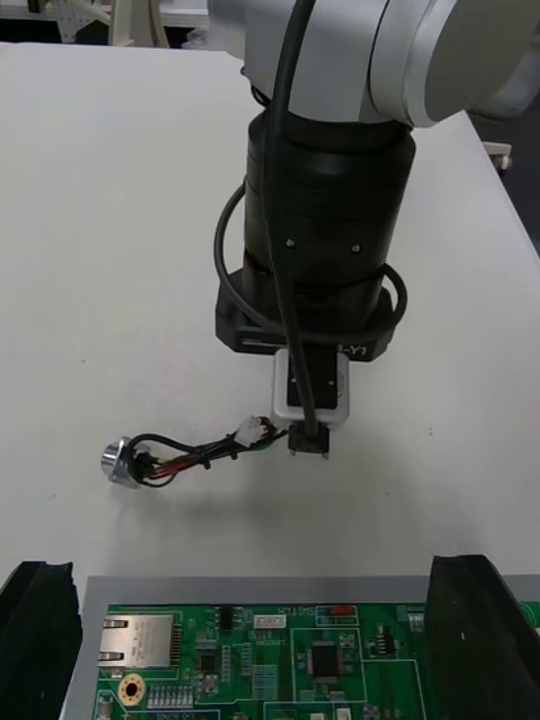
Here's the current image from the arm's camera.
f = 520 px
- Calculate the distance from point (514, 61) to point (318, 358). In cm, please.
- approx 17.4 cm
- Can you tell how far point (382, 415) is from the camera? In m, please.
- That's 0.445 m.
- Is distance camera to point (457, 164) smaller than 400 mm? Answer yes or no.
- No.
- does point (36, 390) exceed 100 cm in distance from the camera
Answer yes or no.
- No.
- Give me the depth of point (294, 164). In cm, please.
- That's 23.9 cm.
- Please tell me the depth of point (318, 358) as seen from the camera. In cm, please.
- 29.3 cm from the camera.
